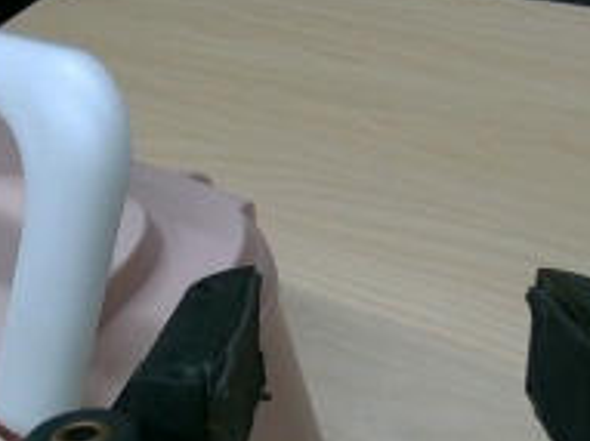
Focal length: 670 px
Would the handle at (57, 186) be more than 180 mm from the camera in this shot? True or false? False.
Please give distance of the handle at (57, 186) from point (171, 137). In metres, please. ~0.339 m.
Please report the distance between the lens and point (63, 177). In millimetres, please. ~128 mm.
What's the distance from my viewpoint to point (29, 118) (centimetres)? ~13.0 cm.
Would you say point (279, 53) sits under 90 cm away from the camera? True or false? True.
